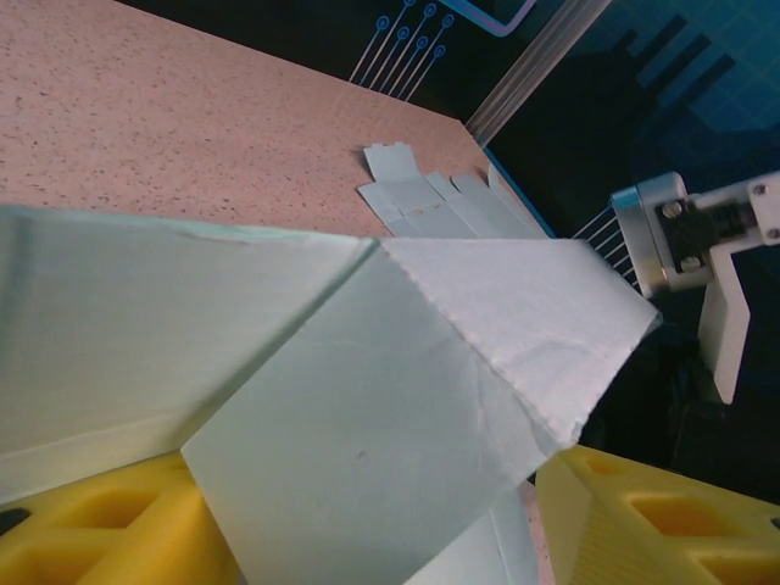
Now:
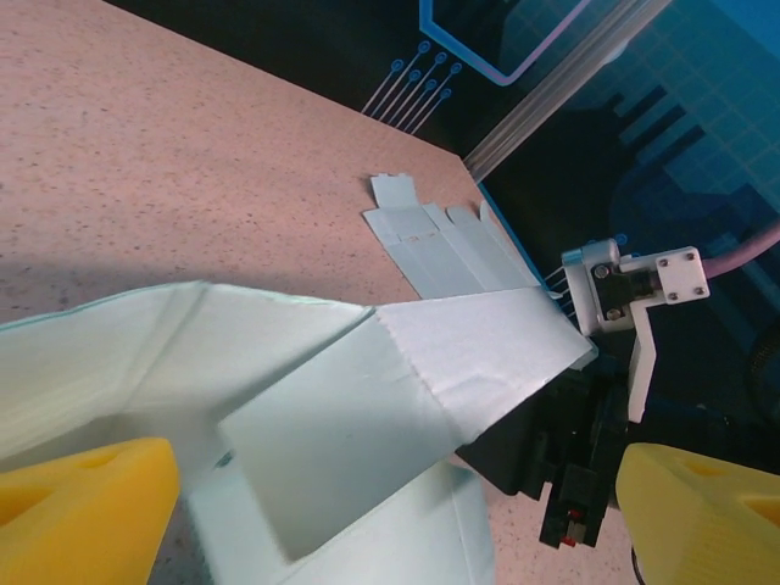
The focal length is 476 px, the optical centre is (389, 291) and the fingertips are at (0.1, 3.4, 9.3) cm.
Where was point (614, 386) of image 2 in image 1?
[685, 359]
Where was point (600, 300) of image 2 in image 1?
[669, 247]
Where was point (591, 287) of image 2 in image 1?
[654, 232]
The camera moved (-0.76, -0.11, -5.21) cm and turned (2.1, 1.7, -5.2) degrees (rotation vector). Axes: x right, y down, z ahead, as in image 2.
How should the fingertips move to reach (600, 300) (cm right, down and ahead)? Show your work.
In image 1: (669, 247)
Lens distortion: small
Corrected for the turn = (669, 247) rotated by (-2.1, -1.7, 5.2) degrees = (652, 290)
Parallax in x = 652 − 600 = 52 px
Pixels from centre = 652 − 389 = 263 px
Depth = (focal length × move right − pixels from centre × move ahead) ÷ parallax = (476 × (-0.76) − 263 × (-5.21)) ÷ 52 = (-361.76 − (-1370.23)) ÷ 52 = 1008.47 ÷ 52 = 19.4 cm
Right of the camera = (x − centre x) × depth ÷ focal length = (600 − 389) × 19.4 ÷ 476 = 8.6 cm
Down from the camera = (y − centre y) × depth ÷ focal length = (300 − 291) × 19.4 ÷ 476 = 0.4 cm
Offset = (right, down, depth) − fingertips = (8.6, 0.4, 19.4) − (0.1, 3.4, 9.3) = (8.5, -3.0, 10.1) cm
Between the fingers? no
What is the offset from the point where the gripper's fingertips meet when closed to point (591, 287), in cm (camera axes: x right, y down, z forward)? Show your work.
In image 1: (654, 232)
Lens distortion: small
Corrected for the turn = (654, 232) rotated by (-2.1, -1.7, 5.2) degrees = (638, 274)
Parallax in x = 638 − 591 = 47 px
Pixels from centre = 638 − 389 = 249 px
Depth = (focal length × move right − pixels from centre × move ahead) ÷ parallax = (476 × (-0.76) − 249 × (-5.21)) ÷ 47 = (-361.76 − (-1297.29)) ÷ 47 = 935.53 ÷ 47 = 19.9 cm
Right of the camera = (x − centre x) × depth ÷ focal length = (591 − 389) × 19.9 ÷ 476 = 8.4 cm
Down from the camera = (y − centre y) × depth ÷ focal length = (287 − 291) × 19.9 ÷ 476 = -0.2 cm
Offset = (right, down, depth) − fingertips = (8.4, -0.2, 19.9) − (0.1, 3.4, 9.3) = (8.3, -3.6, 10.6) cm
Between the fingers? no
